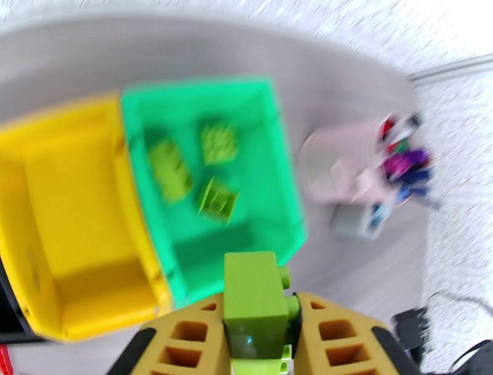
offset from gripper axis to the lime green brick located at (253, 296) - left by 0.3 centimetres, up by 2.0 centimetres
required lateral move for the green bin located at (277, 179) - right
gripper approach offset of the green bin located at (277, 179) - 13.2 centimetres
